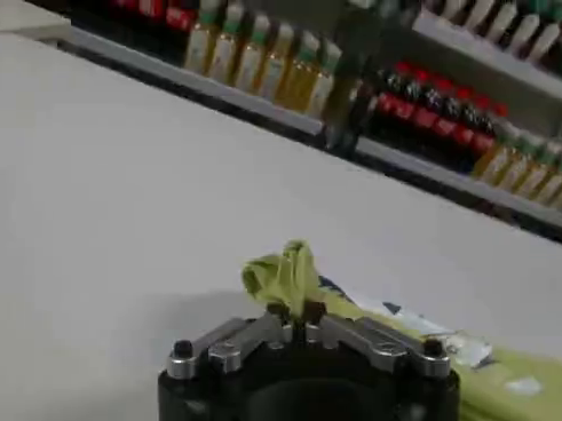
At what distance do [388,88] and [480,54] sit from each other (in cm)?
26.3

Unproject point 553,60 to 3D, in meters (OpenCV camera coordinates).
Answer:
(0.811, -0.448, 1.139)

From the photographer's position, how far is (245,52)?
1.035 m

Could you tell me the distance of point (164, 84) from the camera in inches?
48.69

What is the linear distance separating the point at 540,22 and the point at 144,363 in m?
1.344

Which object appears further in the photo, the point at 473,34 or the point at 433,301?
the point at 473,34

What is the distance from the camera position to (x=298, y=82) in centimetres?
108.6

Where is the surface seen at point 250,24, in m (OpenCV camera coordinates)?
(-0.085, -0.510, 1.037)

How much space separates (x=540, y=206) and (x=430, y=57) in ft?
2.070

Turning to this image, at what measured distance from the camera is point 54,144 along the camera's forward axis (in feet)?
1.108

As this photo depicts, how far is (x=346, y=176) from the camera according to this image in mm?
577

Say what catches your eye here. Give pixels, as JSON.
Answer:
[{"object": "T-shirt", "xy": [284, 275]}]

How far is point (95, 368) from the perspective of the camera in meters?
0.180

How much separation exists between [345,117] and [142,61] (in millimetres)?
562

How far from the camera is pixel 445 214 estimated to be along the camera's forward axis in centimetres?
61.4

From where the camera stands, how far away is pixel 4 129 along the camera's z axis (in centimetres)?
32.5

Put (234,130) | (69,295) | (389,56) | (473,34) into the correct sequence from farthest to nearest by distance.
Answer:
(473,34)
(389,56)
(234,130)
(69,295)

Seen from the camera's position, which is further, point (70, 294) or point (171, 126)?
point (171, 126)
